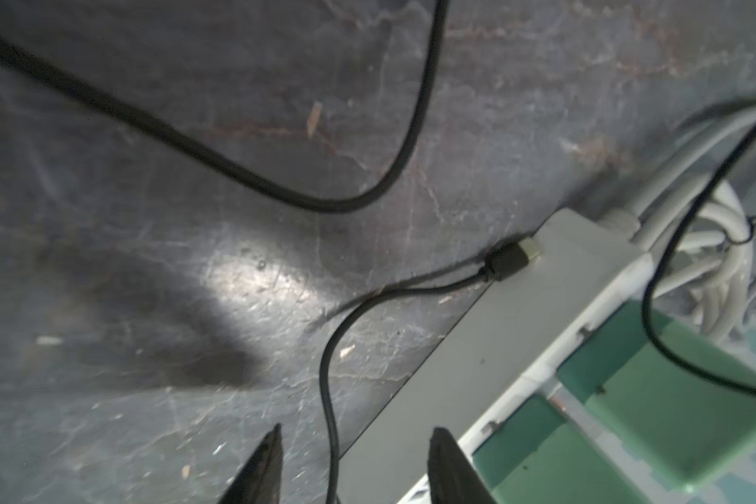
Can you confirm the jaws are lined up with the white power strip at (511, 352) to within 2.6 cm? Reply YES or NO.

NO.

What is the remaining forward travel for the fingers to reach the white power strip at (511, 352)? [cm]

3.1 cm.

